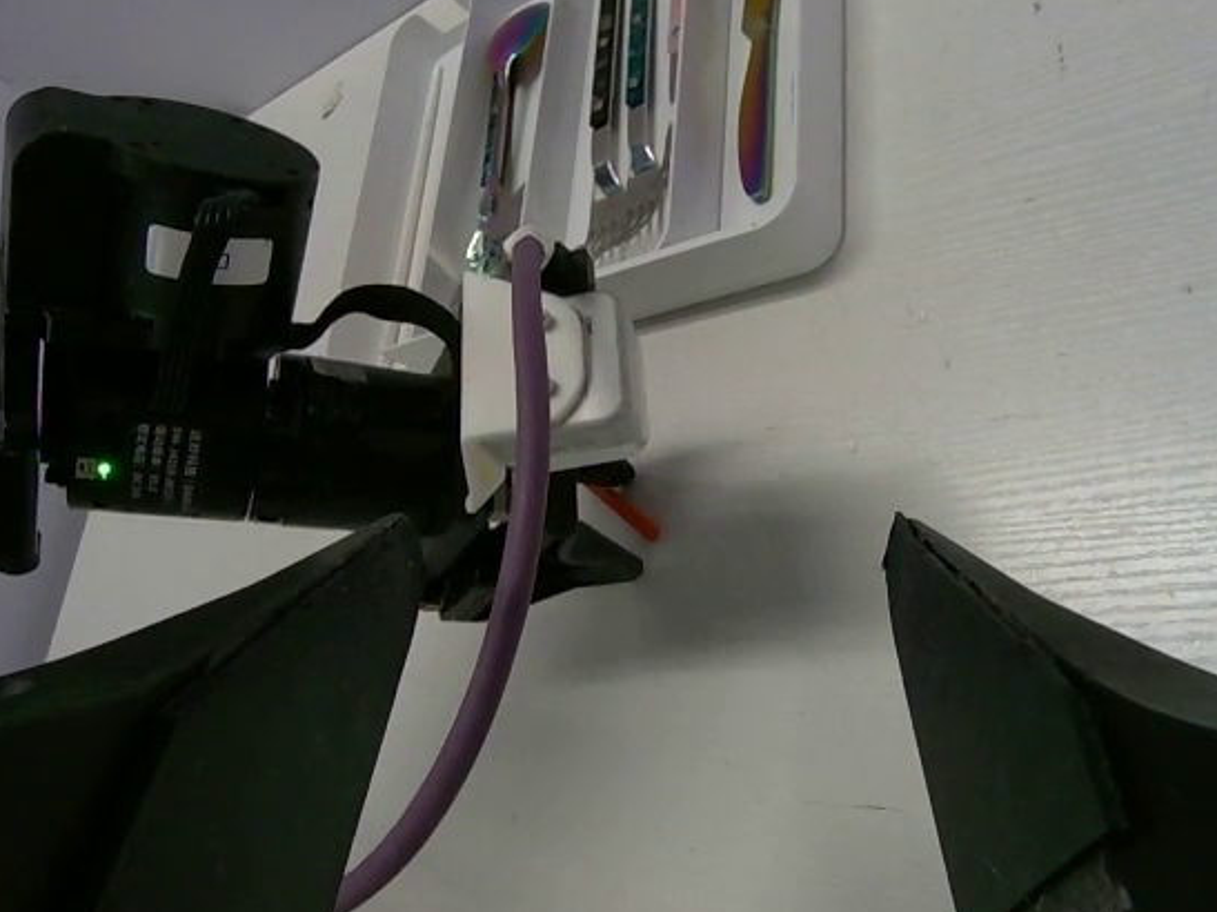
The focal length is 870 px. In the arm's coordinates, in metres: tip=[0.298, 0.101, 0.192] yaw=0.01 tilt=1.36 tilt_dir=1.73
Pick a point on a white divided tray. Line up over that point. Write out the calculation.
White divided tray: pixel (717, 243)
Spot straight below the gripper: (992, 673)
Offset right in the picture ≈ -0.070 m
Offset up in the picture ≈ 0.167 m
Picture right, in the arm's axes = (cos(yaw), sin(yaw)) = (cos(0.01), sin(0.01)) = (1.000, 0.010)
Picture up, in the arm's axes = (-sin(yaw), cos(yaw)) = (-0.010, 1.000)
Move = offset right · picture right + offset up · picture up = -0.070 · (1.000, 0.010) + 0.167 · (-0.010, 1.000) = (-0.072, 0.166) m
Goal = tip + move = (0.298, 0.101) + (-0.072, 0.166) = (0.226, 0.267) m
Length of the move = √((-0.072)² + 0.166²) = 0.181 m
Lined up before moving (within 0.02 m)? 0.181 ≥ 0.02, so no
